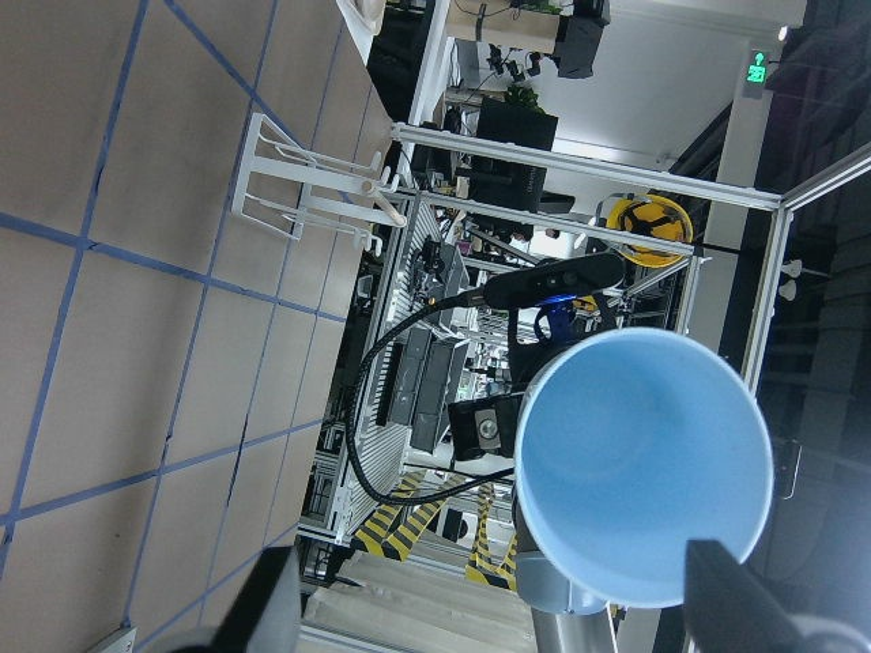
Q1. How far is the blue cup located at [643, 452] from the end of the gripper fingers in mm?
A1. 102 mm

